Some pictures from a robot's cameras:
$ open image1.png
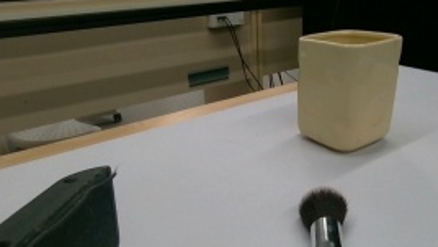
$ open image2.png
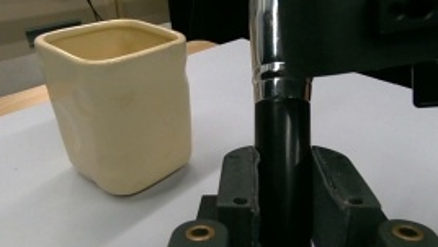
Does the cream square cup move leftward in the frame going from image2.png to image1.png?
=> no
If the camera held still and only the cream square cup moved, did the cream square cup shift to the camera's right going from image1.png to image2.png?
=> no
